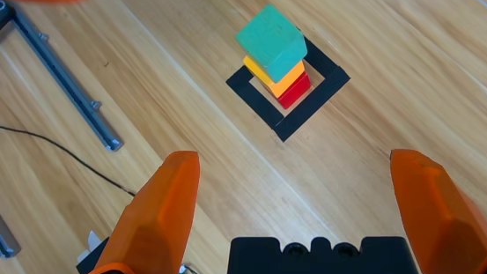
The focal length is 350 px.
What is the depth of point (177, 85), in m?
0.42
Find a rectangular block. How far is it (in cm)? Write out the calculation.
Pixel: (270, 39)
Edges: (251, 20), (295, 64)
Apparent span = √((295 - 251)² + (64 - 20)²) = 62 px
Actual span ≈ 5.1 cm
Depth = focal length · actual span / apparent span = 350 · 5.1 / 62 = 28.8 cm
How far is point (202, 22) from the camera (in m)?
0.42
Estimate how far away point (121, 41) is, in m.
0.44
